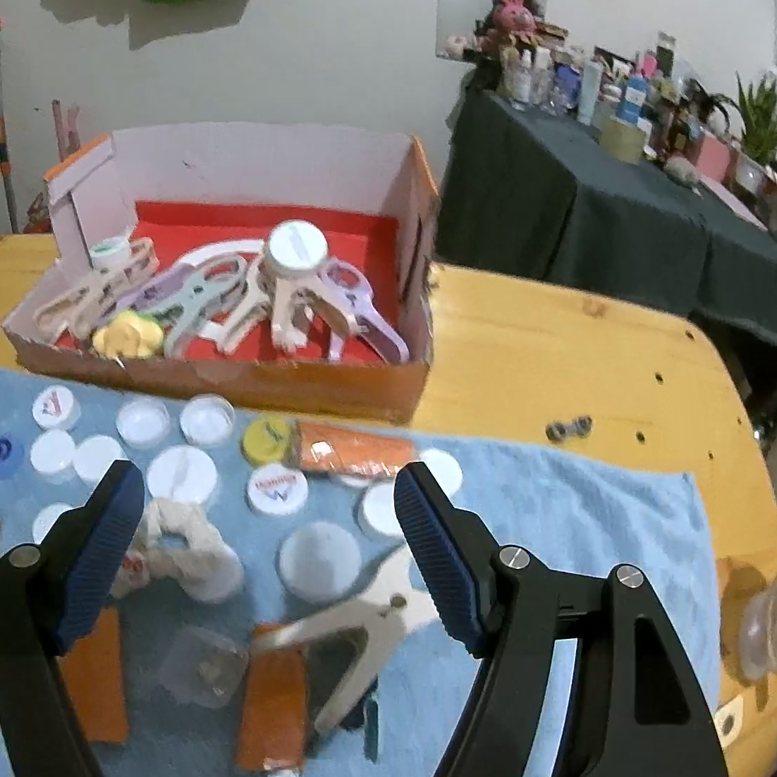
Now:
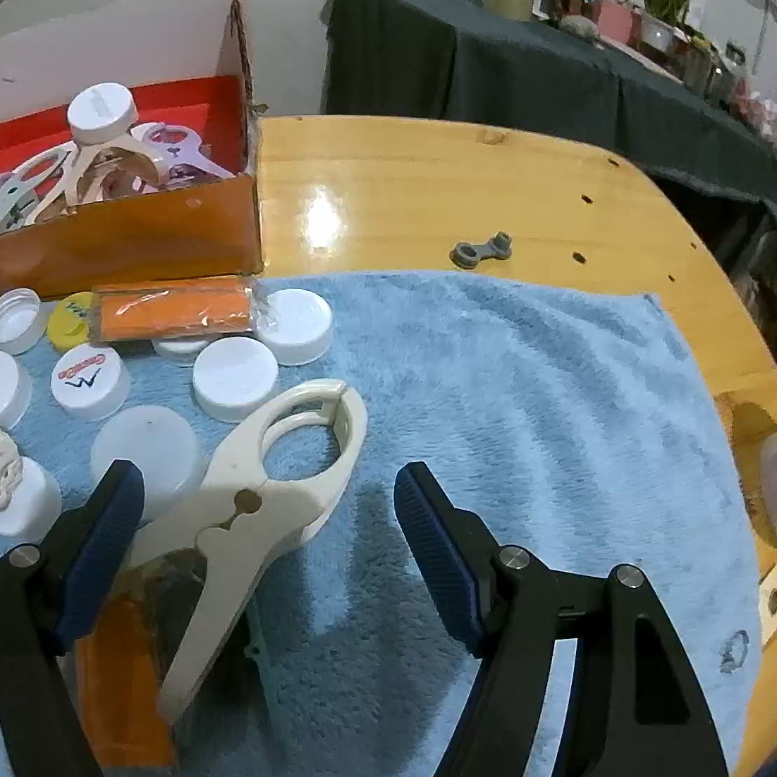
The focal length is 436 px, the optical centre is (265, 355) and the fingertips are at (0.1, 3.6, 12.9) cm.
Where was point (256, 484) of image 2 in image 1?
[404, 591]
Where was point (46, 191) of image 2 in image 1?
[234, 303]
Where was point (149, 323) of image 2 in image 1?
[338, 462]
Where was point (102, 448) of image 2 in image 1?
[291, 550]
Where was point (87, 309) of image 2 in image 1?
[283, 435]
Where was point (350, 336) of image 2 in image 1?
[468, 489]
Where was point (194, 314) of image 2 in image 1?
[371, 462]
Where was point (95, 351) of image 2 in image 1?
[287, 472]
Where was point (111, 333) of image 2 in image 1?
[307, 465]
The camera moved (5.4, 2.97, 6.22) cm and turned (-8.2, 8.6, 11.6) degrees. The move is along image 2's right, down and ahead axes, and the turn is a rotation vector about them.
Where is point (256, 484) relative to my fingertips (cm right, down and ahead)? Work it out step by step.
In image 1: (404, 591)
Lens distortion: too large to triangulate
Estimated depth ≈ 11.9 cm
Right of the camera = (x - centre x) · depth / focal length = (256 - 265) · 11.9 / 436 = -0.2 cm
Down from the camera = (y - centre y) · depth / focal length = (484 - 355) · 11.9 / 436 = 3.5 cm
Offset = (right, down, depth) - fingertips = (-0.2, 3.5, 11.9) - (0.1, 3.6, 12.9) = (-0.3, -0.1, -1.0) cm
Would the fingertips close on that exact spot? yes
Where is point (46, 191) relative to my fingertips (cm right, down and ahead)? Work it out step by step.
In image 1: (234, 303)
Lens distortion: too large to triangulate
Estimated depth ≈ 23.9 cm
Right of the camera ≈ -13.9 cm
Down from the camera ≈ -10.4 cm
Offset = (right, down, depth) - fingertips = (-13.9, -10.4, 23.9) - (0.1, 3.6, 12.9) = (-14.0, -14.0, 11.0) cm
Would the fingertips close on that exact spot? no
